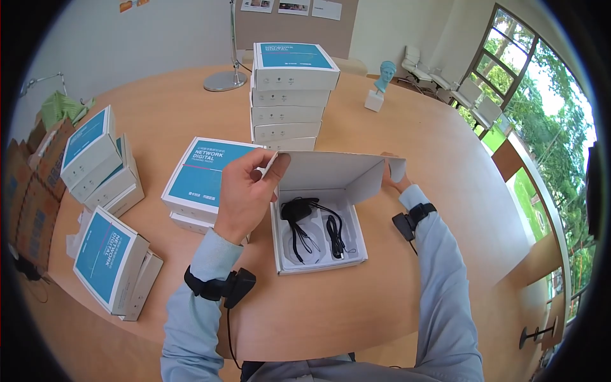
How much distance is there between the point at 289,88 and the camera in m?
0.37

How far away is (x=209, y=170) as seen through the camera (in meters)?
0.35

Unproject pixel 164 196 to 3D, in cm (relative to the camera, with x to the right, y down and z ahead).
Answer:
(-26.2, 1.0, 30.1)

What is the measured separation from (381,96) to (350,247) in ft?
2.13

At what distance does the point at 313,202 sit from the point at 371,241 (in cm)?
16.3

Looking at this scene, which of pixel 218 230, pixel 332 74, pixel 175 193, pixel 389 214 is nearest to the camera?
pixel 218 230

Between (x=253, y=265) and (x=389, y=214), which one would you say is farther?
(x=389, y=214)

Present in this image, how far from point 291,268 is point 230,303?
126mm

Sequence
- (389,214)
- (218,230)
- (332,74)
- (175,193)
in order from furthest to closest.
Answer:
(389,214), (332,74), (175,193), (218,230)

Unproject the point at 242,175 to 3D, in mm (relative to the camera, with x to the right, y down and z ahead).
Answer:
(-74, -19, 228)

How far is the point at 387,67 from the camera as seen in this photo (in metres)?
0.58

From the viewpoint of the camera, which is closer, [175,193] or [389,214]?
[175,193]

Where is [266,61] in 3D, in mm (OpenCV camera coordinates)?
(-75, -266, 335)

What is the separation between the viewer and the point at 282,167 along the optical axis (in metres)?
0.25

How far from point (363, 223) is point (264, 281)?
0.26 m

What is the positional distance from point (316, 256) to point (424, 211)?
9.88 inches

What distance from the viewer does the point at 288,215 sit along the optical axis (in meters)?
0.43

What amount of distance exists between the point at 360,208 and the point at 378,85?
544 millimetres

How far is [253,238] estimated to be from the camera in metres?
0.39

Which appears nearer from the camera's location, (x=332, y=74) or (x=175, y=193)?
(x=175, y=193)

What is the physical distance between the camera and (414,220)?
0.38 m

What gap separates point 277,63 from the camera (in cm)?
33.3

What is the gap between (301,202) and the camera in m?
0.44
